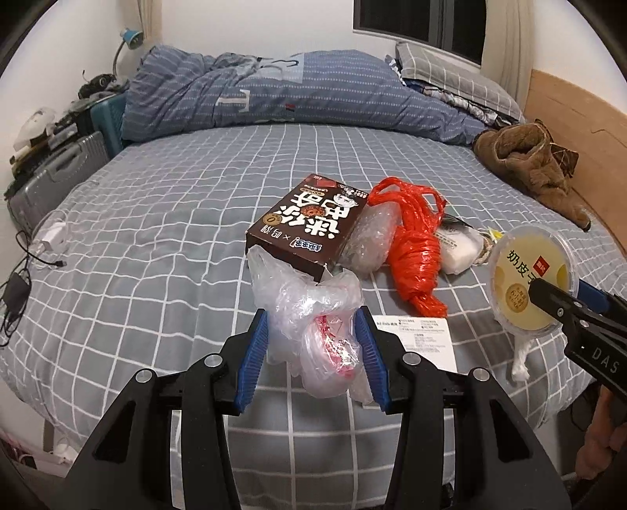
How far from the spot at (187,102) is the spot at (311,454) (mm)? Use a full sentence.
The spot at (187,102) lies at a distance from the spot at (311,454) of about 987 mm.
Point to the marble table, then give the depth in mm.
I can't find the marble table in this picture.
the red plastic bag vs the spot at (299,285), which is further away
Use a full sentence.
Between the red plastic bag and the spot at (299,285), the object deeper in the scene is the red plastic bag.
At which pixel can you see the blue duvet, and how far away, in mm?
(274,94), 677 mm
farther from camera: the grey checked bed near (176,220) or the spot at (489,137)? Use a full sentence.
In terms of distance to the camera, between the grey checked bed near (176,220) and the spot at (489,137) the larger belongs to the spot at (489,137).
